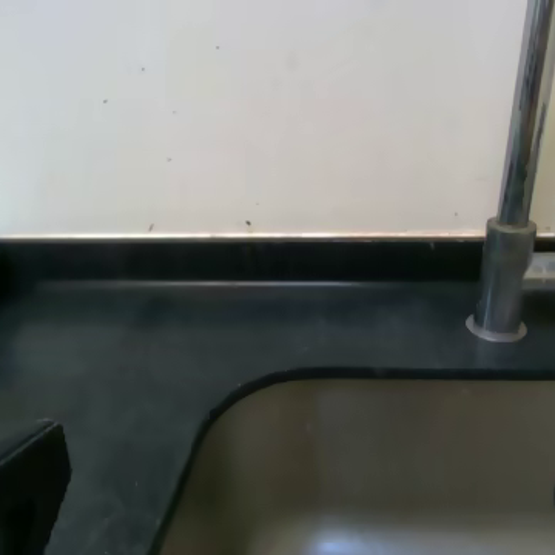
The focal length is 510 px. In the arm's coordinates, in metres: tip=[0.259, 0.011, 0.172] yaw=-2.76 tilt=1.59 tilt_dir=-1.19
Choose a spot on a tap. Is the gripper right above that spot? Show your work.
Tap: at (523, 170)
Where the gripper would land: below the image
Gap right in the image ≈ 0.156 m
Gap up in the image ≈ 0.317 m
Image right, in the arm's axes = (cos(yaw), sin(yaw)) = (cos(-2.76), sin(-2.76)) = (-0.928, -0.372)
Image up, in the arm's axes = (-sin(yaw), cos(yaw)) = (0.372, -0.928)
Move = gap right × image right + gap up × image up = 0.156 × (-0.928, -0.372) + 0.317 × (0.372, -0.928) = (-0.027, -0.352) m
Goal = tip + move = (0.259, 0.011) + (-0.027, -0.352) = (0.232, -0.341) m
Length of the move = √((-0.027)² + (-0.352)²) = 0.353 m
Lined up (within 0.02 m)? 0.353 ≥ 0.02, so no
